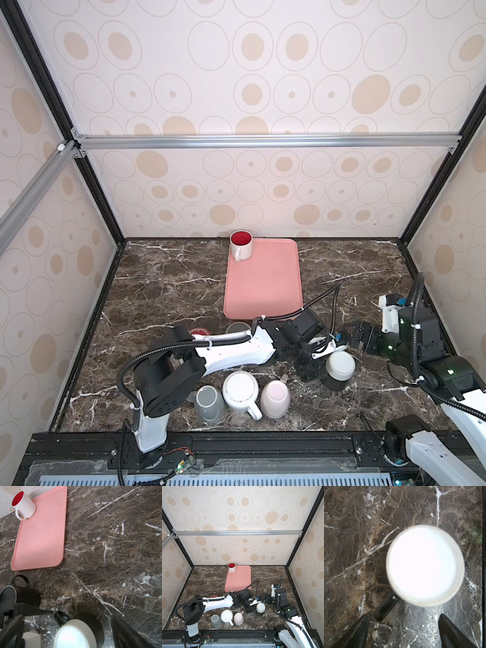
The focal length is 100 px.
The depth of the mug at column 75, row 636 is 16 centimeters.
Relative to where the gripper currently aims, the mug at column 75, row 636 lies 1 centimeter right and 9 centimeters down.
